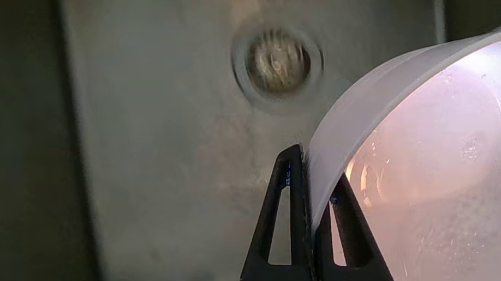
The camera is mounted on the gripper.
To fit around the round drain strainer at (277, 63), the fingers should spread 11 cm.
